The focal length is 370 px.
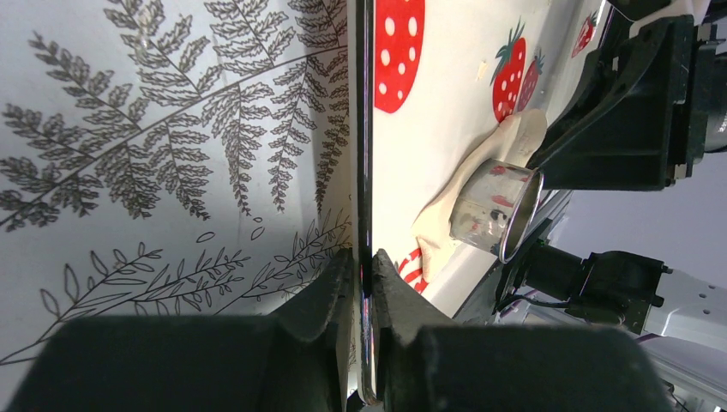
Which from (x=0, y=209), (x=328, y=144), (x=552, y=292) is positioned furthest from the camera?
(x=552, y=292)

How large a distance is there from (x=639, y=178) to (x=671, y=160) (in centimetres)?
2.2

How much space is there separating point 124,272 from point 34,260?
0.054ft

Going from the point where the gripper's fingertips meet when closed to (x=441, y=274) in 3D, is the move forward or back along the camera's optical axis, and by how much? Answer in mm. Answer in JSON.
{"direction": "forward", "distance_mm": 95}

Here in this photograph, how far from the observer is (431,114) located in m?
0.160

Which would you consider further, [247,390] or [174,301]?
[174,301]

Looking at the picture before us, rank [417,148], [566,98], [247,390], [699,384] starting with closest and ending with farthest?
[247,390], [417,148], [566,98], [699,384]

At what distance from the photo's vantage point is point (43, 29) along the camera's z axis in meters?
0.058

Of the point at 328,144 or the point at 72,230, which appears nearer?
the point at 72,230

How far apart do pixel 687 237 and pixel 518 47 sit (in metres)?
0.642

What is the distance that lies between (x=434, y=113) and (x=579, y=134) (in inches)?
5.21

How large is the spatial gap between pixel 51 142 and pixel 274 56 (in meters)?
0.051

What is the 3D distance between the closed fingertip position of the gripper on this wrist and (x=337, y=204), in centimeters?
2.7

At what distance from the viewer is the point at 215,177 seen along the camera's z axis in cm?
9.2

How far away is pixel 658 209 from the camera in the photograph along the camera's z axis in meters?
0.646

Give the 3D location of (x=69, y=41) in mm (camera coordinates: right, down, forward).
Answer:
(-50, -28, 61)

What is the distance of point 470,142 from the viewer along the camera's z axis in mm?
205

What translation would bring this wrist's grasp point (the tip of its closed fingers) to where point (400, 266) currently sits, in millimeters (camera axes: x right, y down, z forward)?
(20, 10, 40)

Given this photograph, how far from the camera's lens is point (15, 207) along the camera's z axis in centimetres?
6.3

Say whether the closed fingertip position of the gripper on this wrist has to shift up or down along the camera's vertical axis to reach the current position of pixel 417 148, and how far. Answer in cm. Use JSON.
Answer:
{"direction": "up", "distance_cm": 4.6}

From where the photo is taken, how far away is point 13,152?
0.199 ft

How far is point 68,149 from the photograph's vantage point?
0.066 m

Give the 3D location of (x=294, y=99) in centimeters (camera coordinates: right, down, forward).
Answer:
(-2.0, -3.1, 10.3)

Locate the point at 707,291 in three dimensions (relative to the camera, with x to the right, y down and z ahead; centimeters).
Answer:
(35.9, 8.5, 38.2)

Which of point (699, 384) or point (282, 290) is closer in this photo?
point (282, 290)

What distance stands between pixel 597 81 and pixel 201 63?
0.280m

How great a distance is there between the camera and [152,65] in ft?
0.236
